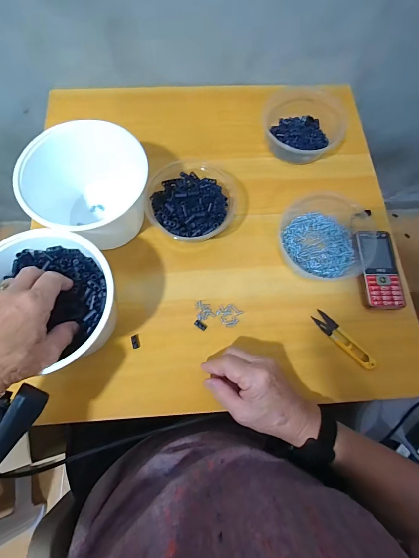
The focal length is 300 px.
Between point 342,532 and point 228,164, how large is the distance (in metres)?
0.585

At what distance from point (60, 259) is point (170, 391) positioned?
0.234 meters

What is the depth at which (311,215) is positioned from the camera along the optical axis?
1.628ft

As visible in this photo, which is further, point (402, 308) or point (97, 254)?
point (402, 308)

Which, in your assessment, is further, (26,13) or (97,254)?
(26,13)

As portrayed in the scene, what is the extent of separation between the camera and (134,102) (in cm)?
58.6

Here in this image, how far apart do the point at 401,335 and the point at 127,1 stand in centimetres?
67.6

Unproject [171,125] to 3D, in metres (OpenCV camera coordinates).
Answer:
(-0.076, -0.309, 0.601)

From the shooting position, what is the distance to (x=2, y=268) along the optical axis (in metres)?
0.371

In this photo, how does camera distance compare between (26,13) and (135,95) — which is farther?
(135,95)

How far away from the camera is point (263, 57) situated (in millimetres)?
561

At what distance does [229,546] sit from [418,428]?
0.514 m

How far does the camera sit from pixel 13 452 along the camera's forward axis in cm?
61.6

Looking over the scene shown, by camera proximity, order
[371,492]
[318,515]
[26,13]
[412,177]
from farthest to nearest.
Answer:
[412,177] > [26,13] > [371,492] > [318,515]

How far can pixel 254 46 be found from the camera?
54.4 cm

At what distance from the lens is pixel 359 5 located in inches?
20.12

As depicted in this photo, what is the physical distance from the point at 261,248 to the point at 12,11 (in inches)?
21.29

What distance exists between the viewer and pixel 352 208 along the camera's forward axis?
504 millimetres

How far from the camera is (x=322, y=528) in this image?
27.7 cm

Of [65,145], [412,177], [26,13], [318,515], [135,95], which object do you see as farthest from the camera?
[412,177]

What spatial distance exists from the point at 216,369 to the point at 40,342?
0.201 meters

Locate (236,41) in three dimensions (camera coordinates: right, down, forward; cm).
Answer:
(4.9, -42.5, 53.6)

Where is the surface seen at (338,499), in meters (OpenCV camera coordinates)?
(0.134, 0.230, 0.311)
